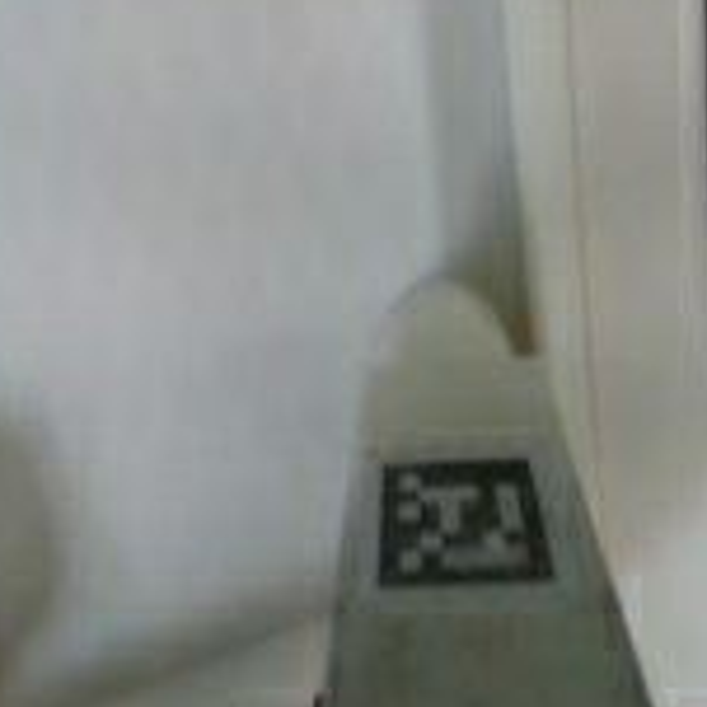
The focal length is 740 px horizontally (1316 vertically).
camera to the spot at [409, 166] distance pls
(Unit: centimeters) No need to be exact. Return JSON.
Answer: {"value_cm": 14}
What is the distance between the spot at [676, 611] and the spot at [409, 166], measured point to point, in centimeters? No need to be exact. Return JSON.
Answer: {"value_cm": 7}
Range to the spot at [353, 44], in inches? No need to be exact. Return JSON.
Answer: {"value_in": 6}
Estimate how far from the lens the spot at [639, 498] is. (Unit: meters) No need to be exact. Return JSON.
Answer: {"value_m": 0.12}
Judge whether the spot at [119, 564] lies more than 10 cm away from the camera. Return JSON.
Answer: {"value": true}
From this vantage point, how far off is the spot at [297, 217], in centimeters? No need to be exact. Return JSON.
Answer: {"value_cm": 15}
